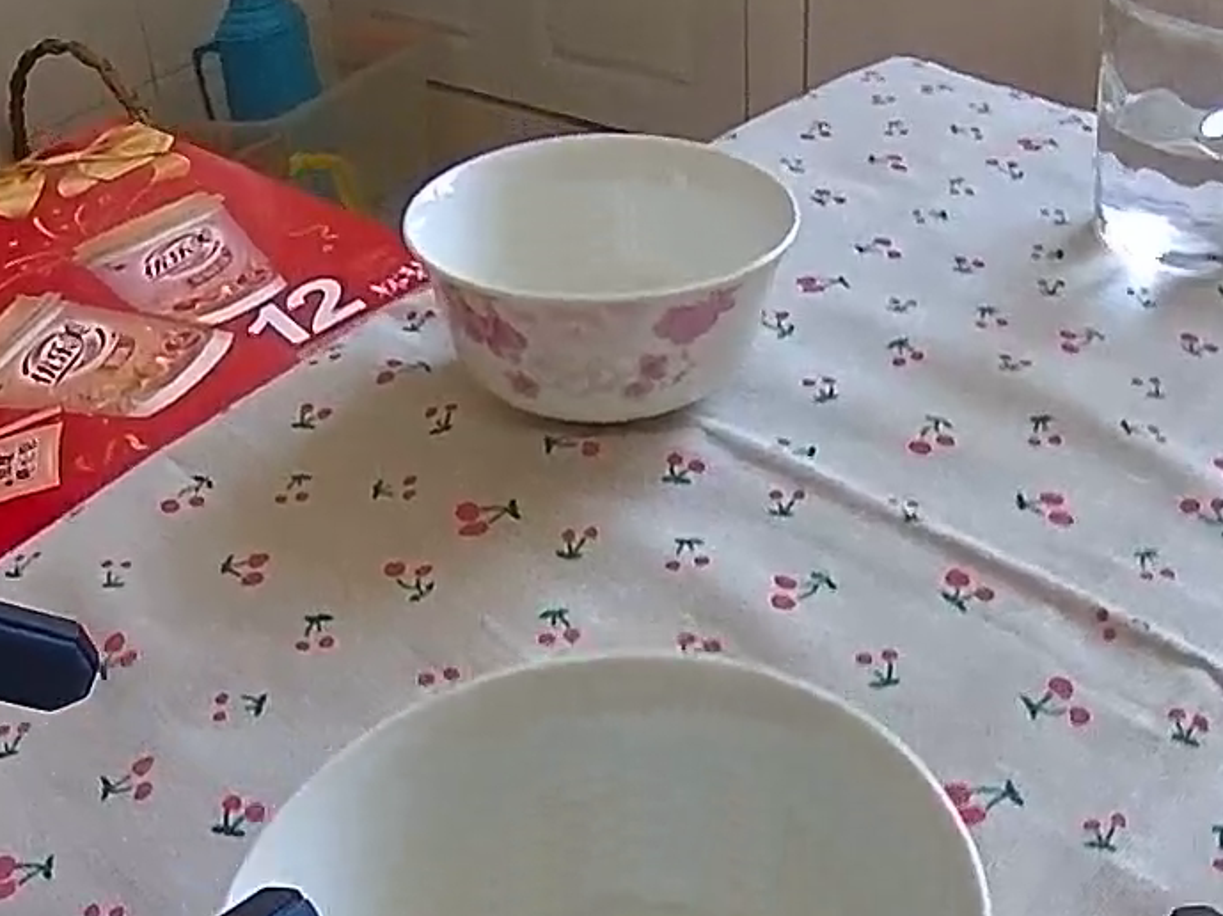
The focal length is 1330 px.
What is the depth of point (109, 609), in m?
0.32
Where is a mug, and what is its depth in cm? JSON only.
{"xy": [1206, 87], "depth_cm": 39.6}
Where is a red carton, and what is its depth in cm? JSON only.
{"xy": [71, 313], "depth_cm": 48.9}
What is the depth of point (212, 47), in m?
1.48
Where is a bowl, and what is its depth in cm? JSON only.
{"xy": [593, 249], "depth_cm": 40.2}
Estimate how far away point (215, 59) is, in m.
1.50
